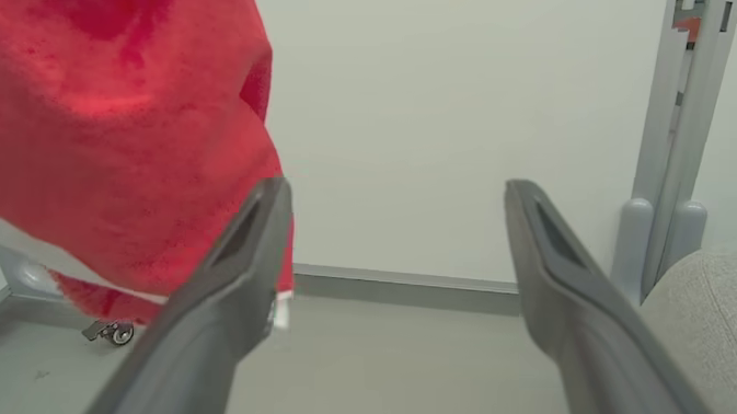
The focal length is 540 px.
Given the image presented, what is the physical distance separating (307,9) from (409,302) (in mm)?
485

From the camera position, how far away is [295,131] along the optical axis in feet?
2.465

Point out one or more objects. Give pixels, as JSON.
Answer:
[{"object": "hanging cloth", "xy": [38, 10]}]

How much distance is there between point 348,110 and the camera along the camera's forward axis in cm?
71.8

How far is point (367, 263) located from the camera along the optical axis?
0.840 metres

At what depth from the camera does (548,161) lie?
69.6cm

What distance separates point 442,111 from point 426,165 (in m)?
0.084

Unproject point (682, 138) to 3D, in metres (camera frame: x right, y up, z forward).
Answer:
(0.391, 0.084, 0.645)

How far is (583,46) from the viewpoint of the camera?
24.27 inches

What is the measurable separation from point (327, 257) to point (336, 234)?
4.7 cm

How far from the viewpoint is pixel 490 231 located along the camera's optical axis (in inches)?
30.16

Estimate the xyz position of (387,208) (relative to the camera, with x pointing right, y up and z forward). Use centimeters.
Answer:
(3.0, -0.2, 78.3)

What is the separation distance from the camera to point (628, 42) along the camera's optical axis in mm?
604

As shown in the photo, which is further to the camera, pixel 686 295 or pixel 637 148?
pixel 637 148

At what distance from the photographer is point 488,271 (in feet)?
2.624

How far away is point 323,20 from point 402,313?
1.527 feet

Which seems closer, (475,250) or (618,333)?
(618,333)

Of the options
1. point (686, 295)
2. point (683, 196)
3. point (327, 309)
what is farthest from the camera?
point (327, 309)
